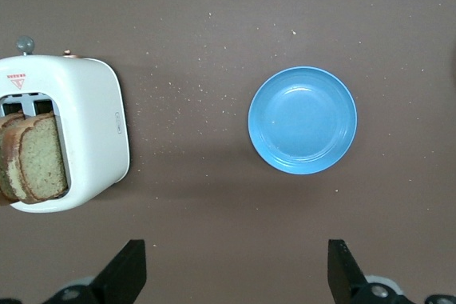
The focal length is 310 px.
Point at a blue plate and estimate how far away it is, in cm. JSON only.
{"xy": [301, 117], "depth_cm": 57.7}
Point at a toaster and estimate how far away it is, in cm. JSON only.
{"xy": [71, 86], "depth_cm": 42.0}
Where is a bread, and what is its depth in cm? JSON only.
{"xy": [32, 150], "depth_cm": 37.7}
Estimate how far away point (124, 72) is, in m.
0.568
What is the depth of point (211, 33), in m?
0.560
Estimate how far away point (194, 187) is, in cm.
60.5
